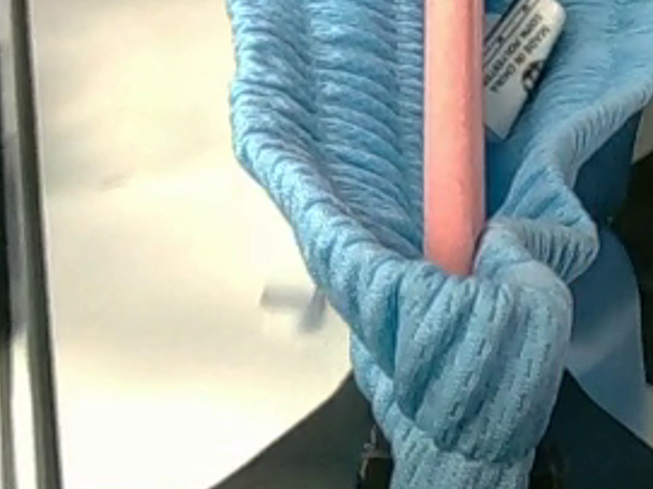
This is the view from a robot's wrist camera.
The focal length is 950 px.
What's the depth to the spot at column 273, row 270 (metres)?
I'd say 0.543 m.

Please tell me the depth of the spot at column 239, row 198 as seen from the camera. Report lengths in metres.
The depth is 0.563 m.

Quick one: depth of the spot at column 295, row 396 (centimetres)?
Estimated at 52.1 cm.

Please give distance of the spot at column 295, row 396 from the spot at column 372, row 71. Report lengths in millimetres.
Around 420 mm, point to point.

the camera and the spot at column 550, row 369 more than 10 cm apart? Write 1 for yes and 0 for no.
0

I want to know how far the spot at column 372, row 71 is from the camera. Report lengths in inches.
It's roughly 4.5 in from the lens.

